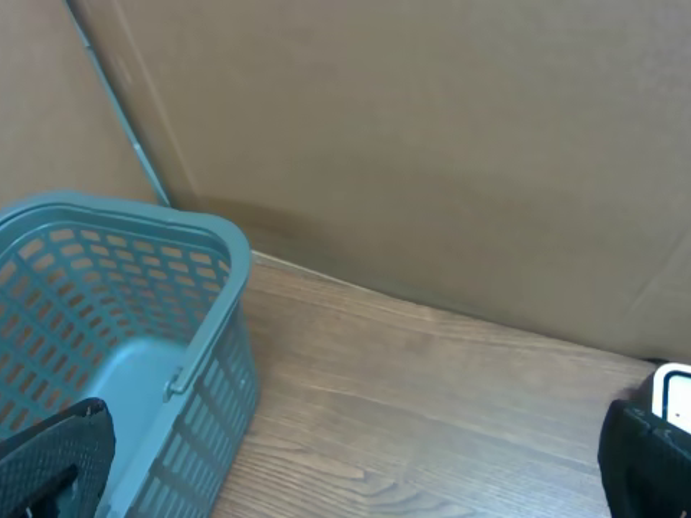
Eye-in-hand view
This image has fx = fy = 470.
(1) Which is nearest the camera out of the spot at pixel (638, 220) and the teal plastic basket at pixel (61, 288)?
Solution: the spot at pixel (638, 220)
(2) Distance of the spot at pixel (311, 360) from the lens?
Solution: about 672 millimeters
(3) Farther one, the spot at pixel (251, 389) or the spot at pixel (259, 294)?
Solution: the spot at pixel (259, 294)
(4) Pick the farther one: the spot at pixel (251, 371) or the spot at pixel (52, 115).
Solution: the spot at pixel (52, 115)
(5) From the camera, how far is the spot at pixel (105, 310)?
Solution: about 621 millimeters
